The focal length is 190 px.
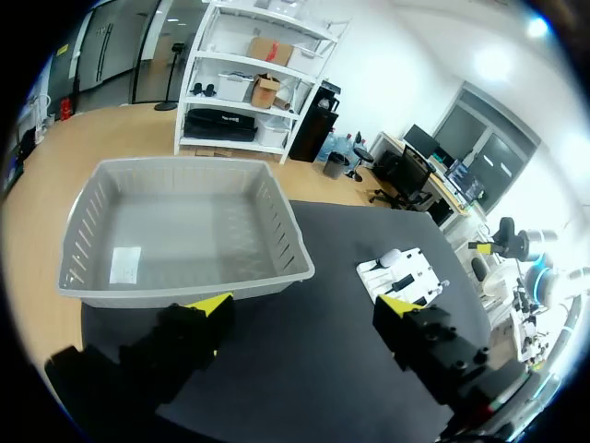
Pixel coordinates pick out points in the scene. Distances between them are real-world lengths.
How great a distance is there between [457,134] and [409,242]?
3.095m

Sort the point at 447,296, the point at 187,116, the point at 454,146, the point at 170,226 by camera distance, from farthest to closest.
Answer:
1. the point at 454,146
2. the point at 187,116
3. the point at 447,296
4. the point at 170,226

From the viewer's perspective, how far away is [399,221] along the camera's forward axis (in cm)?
61.0

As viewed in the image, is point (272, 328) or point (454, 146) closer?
point (272, 328)

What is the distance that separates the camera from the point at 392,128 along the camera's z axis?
2545 millimetres

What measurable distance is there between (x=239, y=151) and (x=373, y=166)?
2267 mm

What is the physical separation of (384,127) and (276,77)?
5.848ft

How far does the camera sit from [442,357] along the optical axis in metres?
0.041

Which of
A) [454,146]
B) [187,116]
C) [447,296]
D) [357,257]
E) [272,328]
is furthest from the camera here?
[454,146]

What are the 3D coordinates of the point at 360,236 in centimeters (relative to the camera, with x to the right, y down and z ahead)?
(13.8, 2.7, 45.4)

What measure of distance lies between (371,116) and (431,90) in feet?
4.291

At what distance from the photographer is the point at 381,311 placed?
0.087 m

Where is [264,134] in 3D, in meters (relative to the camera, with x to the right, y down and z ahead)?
(-0.389, -0.899, 1.736)

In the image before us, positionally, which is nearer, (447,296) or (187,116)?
(447,296)

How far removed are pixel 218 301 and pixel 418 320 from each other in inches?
3.78

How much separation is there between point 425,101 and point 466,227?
2072 millimetres

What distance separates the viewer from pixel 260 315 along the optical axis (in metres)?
0.239

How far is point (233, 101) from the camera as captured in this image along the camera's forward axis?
1316mm

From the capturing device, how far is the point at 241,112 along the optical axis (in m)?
1.766

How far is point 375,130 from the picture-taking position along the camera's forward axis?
8.244 ft

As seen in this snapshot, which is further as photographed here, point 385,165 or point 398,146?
point 385,165

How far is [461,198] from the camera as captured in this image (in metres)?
1.908

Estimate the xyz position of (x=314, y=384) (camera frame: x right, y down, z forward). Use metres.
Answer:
(0.015, 0.210, 0.193)
